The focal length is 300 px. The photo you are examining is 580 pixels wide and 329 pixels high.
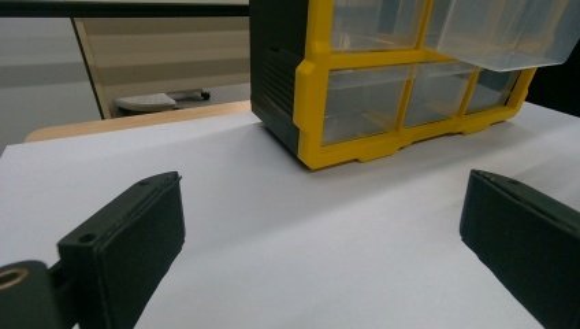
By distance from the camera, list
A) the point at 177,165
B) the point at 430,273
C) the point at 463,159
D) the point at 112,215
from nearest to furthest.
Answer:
1. the point at 112,215
2. the point at 430,273
3. the point at 177,165
4. the point at 463,159

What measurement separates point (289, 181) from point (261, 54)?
151 millimetres

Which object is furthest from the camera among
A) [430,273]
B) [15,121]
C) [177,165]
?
[15,121]

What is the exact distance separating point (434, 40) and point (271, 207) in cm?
24.4

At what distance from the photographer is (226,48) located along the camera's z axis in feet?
4.318

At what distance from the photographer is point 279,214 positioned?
10.10 inches

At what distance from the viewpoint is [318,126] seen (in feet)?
0.917

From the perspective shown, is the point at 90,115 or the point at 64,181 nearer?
the point at 64,181

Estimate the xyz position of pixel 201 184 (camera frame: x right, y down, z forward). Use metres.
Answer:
(-0.085, 0.020, 0.289)

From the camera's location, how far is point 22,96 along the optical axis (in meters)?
1.149

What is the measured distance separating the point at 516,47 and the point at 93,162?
1.428ft

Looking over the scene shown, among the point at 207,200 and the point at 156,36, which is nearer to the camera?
the point at 207,200

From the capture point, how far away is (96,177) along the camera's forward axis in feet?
0.949

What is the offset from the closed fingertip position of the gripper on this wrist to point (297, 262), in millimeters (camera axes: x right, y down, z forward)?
(-4, 64, 100)

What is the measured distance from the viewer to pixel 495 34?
271mm

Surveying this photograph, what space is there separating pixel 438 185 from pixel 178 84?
4.089ft

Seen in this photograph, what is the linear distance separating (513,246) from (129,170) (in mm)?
318

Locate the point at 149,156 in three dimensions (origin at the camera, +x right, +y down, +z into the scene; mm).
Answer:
(-154, -8, 328)

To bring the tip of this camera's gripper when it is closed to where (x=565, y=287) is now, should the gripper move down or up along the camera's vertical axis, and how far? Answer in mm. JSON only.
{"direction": "down", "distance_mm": 20}

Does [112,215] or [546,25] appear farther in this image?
[546,25]

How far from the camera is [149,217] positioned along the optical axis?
0.237 ft

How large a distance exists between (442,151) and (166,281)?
340 mm

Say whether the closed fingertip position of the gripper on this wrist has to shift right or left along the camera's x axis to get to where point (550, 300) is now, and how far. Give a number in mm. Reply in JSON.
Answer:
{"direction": "right", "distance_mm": 48}

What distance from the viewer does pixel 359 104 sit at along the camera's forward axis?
313mm

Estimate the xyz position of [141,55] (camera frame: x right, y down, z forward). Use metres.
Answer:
(-0.595, -0.438, 1.191)

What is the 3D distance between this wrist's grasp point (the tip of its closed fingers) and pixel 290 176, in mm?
197

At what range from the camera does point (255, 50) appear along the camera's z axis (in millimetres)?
354
